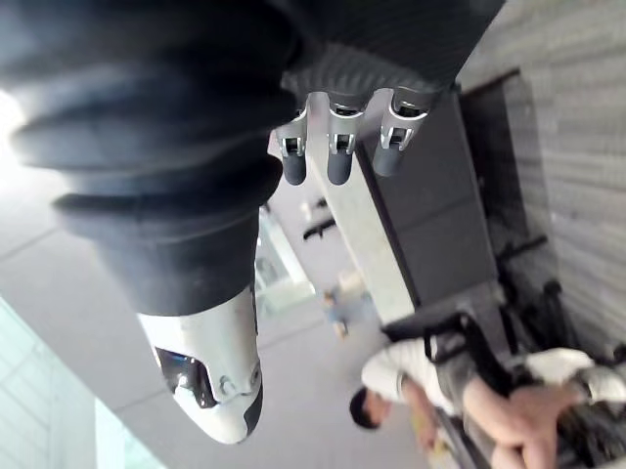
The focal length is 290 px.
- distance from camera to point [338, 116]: 140 mm
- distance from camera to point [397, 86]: 88 mm
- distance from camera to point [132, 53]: 46 mm
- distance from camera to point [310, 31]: 62 mm
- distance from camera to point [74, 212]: 61 mm
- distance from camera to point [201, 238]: 68 mm
